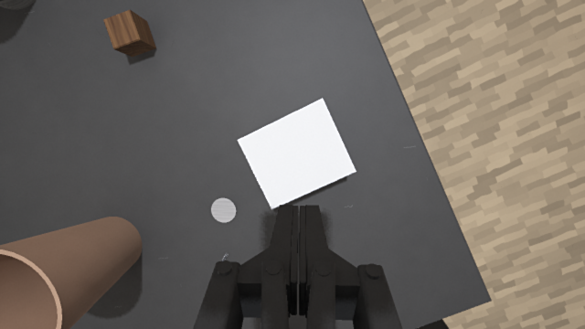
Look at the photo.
Which is closer to the camera if you compare the block near x=297, y=154 and pixel x=389, y=37?
Answer:
the block near x=297, y=154
From the camera, how far is the cube near x=130, y=33 in m?
Answer:
0.210m
quick check: the coin near x=223, y=209 or the cup near x=66, y=270 closer to cam?
Answer:
the cup
